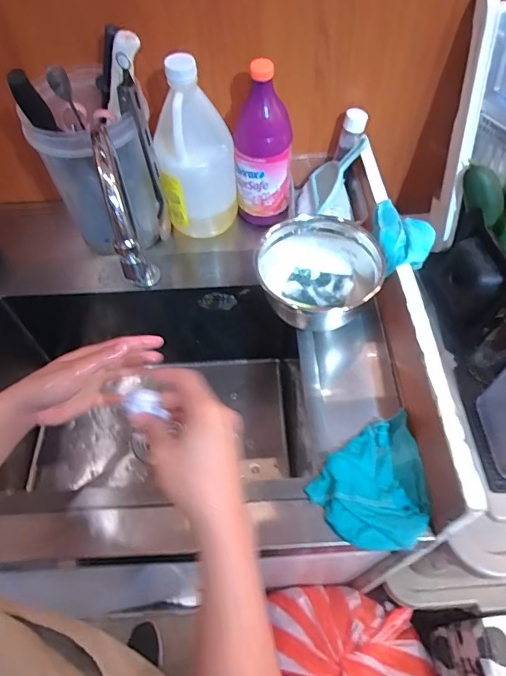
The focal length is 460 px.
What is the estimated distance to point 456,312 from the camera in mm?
670

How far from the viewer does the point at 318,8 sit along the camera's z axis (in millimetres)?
619

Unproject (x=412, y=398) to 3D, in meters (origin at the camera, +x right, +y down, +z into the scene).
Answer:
(0.206, 0.078, 0.595)

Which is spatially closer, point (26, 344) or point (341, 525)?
point (341, 525)

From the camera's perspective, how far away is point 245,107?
636 millimetres

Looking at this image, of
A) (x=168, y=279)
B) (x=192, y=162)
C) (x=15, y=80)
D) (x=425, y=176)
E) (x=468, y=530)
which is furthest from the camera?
(x=425, y=176)

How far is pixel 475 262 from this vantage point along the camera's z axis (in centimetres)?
64.1

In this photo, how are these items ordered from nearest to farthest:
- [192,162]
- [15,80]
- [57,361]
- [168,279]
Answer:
[57,361] → [15,80] → [192,162] → [168,279]

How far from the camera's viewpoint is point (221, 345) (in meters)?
0.884

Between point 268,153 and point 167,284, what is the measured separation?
24.9cm

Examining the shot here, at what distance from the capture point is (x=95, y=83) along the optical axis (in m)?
0.648

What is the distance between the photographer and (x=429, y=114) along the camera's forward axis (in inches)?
29.46

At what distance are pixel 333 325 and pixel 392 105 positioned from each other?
1.305 feet

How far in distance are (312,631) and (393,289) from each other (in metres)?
0.680

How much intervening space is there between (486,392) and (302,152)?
1.564 feet

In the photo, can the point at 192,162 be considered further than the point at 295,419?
No

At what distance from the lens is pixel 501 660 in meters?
0.753

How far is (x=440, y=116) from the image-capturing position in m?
0.749

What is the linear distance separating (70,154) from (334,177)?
1.275 ft

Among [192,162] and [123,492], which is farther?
[192,162]

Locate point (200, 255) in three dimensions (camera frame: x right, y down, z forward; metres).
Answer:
(-0.085, -0.135, 0.753)

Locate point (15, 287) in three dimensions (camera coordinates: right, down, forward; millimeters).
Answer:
(-368, -78, 718)

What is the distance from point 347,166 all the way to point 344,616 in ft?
2.681
